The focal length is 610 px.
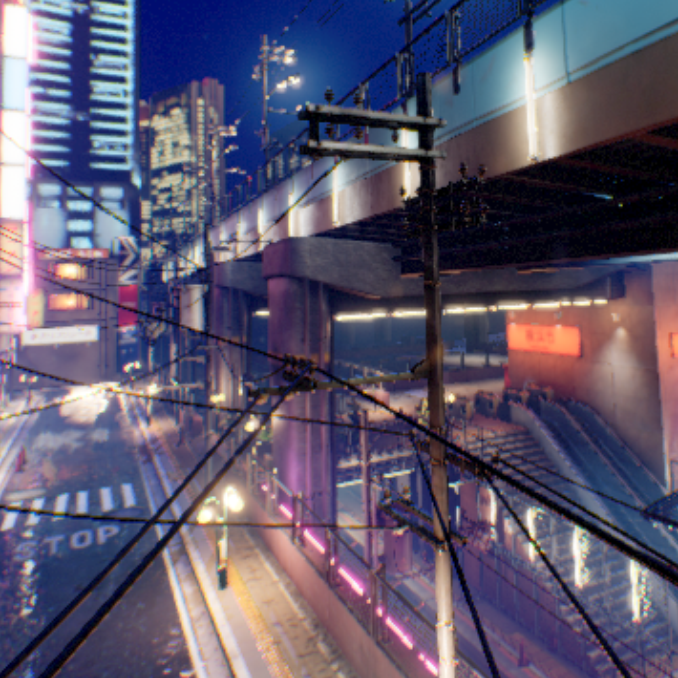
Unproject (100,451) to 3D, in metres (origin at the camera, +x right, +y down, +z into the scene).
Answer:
(-11.57, 5.21, 34.68)

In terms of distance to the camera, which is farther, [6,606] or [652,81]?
[6,606]

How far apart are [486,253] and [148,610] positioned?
12484mm

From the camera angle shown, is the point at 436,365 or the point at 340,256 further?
the point at 340,256

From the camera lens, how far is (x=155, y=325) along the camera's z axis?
897 inches

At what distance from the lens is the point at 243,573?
1790 centimetres

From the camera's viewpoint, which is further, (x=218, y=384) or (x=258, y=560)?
(x=218, y=384)

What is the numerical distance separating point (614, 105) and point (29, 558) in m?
20.7

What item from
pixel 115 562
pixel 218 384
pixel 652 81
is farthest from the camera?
pixel 218 384

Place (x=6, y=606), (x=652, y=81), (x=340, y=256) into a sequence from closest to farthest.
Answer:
(x=652, y=81) < (x=6, y=606) < (x=340, y=256)

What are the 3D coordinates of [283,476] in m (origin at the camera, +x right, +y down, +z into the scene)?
(-1.76, 4.76, 24.14)

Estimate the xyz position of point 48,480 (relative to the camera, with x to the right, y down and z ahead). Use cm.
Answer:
(-1196, 559, 2997)

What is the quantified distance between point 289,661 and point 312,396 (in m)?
10.3

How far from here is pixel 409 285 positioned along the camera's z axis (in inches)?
917

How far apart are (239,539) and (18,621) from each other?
5.52 metres

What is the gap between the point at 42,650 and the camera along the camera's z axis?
15789 millimetres

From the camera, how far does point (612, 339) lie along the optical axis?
30.1 metres

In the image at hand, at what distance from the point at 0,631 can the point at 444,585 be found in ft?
42.9

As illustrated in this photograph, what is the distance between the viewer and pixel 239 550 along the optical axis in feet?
63.8

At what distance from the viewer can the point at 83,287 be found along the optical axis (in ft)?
212

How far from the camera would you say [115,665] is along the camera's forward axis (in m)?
14.8

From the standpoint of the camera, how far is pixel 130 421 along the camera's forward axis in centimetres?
4266

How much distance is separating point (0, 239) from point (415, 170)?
114ft
